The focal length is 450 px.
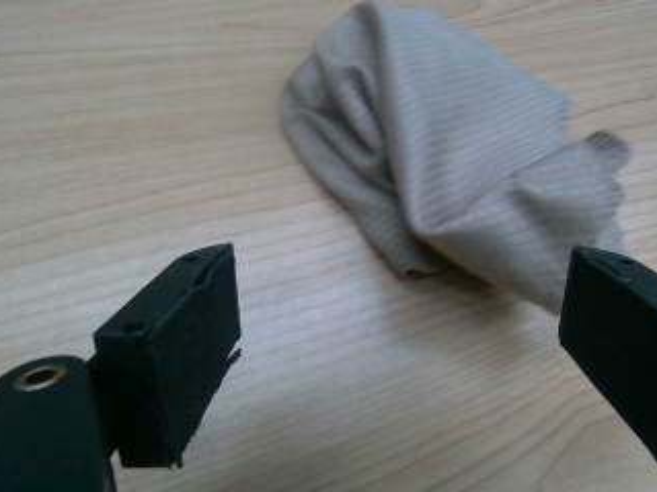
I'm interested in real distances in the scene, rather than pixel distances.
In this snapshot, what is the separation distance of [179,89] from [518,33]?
0.567 ft

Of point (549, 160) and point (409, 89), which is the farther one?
point (409, 89)

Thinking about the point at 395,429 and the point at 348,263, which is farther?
the point at 348,263

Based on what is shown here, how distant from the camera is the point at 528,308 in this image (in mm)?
140

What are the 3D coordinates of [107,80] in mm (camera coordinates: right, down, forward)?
(-93, -70, 194)

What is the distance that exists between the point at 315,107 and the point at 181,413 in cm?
12.6

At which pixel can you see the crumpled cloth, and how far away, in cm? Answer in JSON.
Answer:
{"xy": [456, 167], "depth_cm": 14.2}

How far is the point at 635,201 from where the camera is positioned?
16.7 cm

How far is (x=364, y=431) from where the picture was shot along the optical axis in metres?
0.119

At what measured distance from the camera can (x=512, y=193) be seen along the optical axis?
0.374ft

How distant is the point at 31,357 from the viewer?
12.8 cm

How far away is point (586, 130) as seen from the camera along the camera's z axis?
0.189 m

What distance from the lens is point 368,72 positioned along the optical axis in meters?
0.149

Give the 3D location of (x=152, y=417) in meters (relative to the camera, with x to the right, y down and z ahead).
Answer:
(-0.027, 0.026, 0.070)

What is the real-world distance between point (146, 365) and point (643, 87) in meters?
0.248

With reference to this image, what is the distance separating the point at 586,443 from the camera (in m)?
0.118

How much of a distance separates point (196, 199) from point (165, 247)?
2.1cm

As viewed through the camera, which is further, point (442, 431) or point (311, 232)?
point (311, 232)
